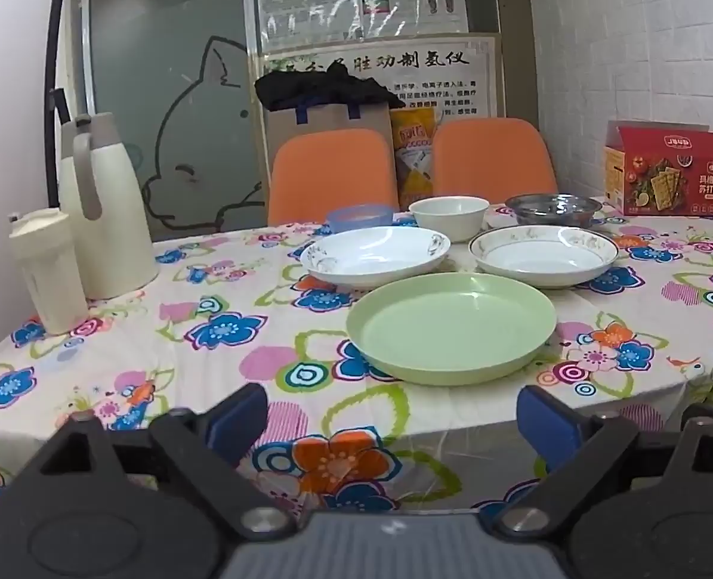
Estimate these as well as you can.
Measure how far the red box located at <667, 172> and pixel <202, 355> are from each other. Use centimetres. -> 74.6
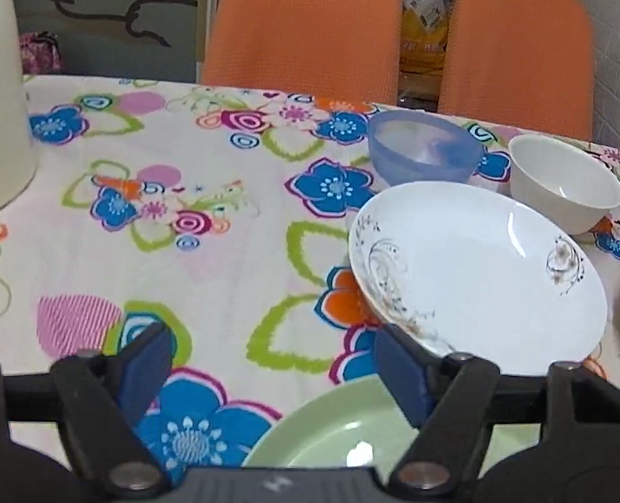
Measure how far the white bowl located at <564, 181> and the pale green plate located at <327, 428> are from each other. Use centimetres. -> 34.2
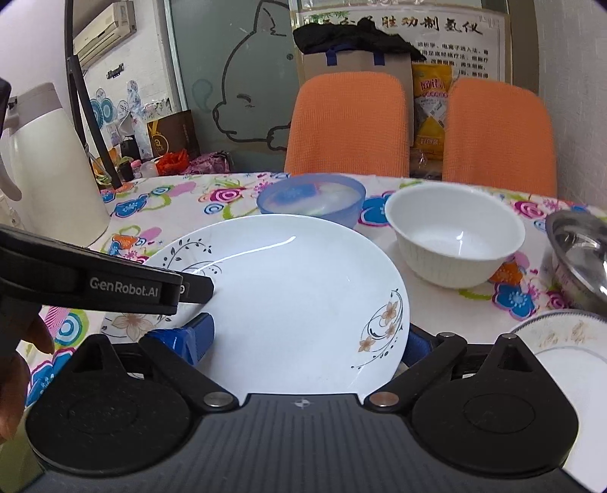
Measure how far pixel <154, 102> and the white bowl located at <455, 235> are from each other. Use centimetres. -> 197.4
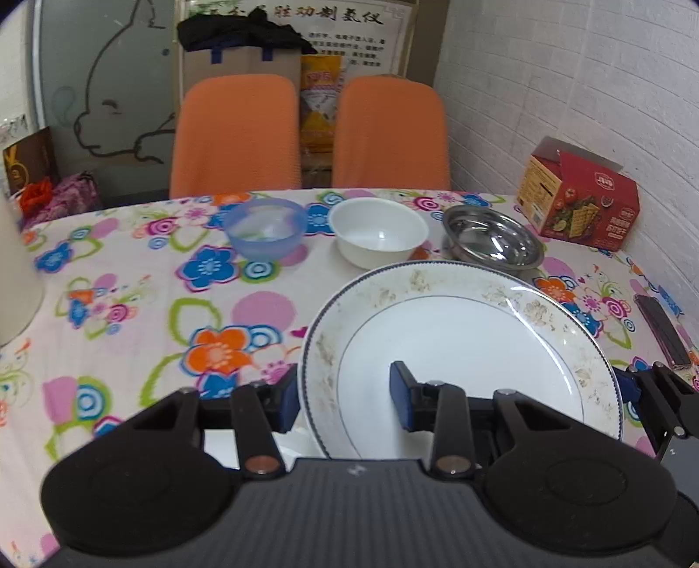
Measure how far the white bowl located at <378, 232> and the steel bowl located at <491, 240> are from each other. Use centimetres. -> 16.0
